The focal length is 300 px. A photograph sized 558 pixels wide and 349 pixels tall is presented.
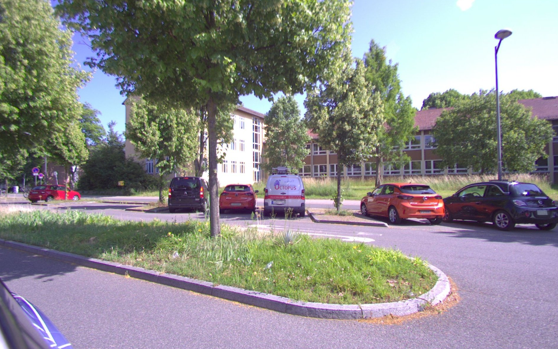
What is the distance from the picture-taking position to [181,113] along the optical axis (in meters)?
18.0

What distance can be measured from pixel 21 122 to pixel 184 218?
6487mm

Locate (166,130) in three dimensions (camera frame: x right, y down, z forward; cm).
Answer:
(-673, -253, 1755)

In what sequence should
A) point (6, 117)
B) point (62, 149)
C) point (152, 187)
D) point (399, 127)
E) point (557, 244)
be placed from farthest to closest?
1. point (152, 187)
2. point (399, 127)
3. point (62, 149)
4. point (6, 117)
5. point (557, 244)

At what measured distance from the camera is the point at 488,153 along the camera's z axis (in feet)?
84.2

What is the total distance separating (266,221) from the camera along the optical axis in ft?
36.6

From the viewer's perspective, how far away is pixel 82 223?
8065mm

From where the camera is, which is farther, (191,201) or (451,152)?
(451,152)

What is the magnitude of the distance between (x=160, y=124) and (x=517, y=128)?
27.3 m

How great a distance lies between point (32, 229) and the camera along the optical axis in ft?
24.5

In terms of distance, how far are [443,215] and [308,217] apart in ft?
17.2

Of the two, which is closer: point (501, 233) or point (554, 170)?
point (501, 233)

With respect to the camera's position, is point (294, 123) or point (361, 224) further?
point (294, 123)

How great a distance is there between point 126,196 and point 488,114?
35.4m

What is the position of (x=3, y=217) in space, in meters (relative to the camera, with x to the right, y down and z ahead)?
(-8.91, 1.37, 9.43)

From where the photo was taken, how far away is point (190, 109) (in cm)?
652

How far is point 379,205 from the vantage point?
11426 millimetres

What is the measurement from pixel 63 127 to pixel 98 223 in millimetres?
4991

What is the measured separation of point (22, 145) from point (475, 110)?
33053 millimetres

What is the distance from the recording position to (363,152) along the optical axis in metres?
12.7

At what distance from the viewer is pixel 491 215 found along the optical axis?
9.18 metres

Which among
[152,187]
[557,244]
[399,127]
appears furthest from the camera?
[152,187]

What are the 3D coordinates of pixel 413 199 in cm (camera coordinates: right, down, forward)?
(445, 79, 982)
